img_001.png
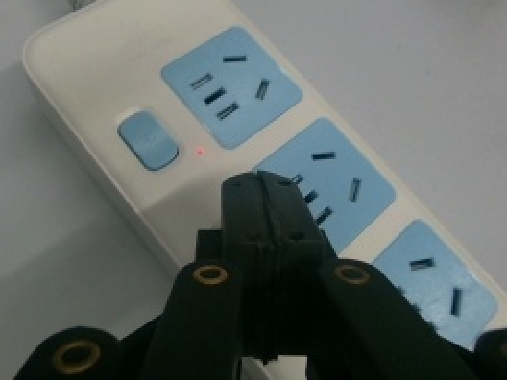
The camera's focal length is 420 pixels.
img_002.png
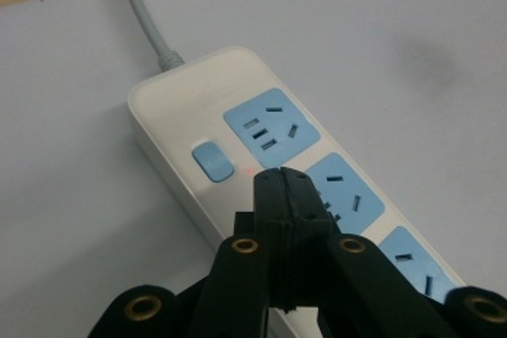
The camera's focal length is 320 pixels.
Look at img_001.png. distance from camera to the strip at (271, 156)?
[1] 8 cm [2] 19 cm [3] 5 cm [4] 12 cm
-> [4]
